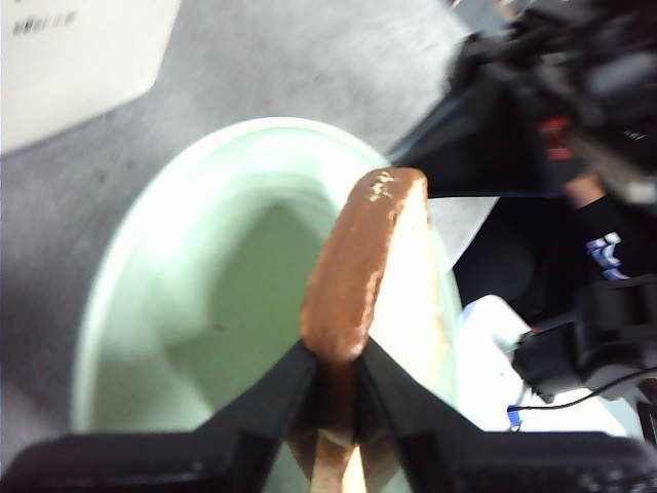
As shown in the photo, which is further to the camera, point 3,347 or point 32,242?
point 32,242

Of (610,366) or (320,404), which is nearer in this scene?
(320,404)

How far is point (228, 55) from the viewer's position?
1.504 feet

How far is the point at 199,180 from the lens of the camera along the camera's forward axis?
0.687ft

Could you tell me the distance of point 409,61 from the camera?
24.71 inches

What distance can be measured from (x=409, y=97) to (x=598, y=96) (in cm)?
41.7

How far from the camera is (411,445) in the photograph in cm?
7.1

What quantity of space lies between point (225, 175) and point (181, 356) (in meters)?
0.083

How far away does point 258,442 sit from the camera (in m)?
0.069

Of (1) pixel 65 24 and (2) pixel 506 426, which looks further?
(2) pixel 506 426

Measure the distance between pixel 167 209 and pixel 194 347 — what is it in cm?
6.2

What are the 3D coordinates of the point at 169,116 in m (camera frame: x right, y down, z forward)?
(-0.139, -0.109, 0.392)

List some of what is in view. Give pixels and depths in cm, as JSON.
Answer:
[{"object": "plate", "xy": [206, 267], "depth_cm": 21.4}, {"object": "bread", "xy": [375, 258], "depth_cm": 11.4}]

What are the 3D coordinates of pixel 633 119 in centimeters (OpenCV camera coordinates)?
(12.1, -5.2, 19.0)

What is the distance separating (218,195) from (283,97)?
287mm

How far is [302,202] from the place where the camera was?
231 mm

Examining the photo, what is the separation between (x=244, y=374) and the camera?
0.212m

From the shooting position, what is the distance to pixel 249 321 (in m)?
0.220
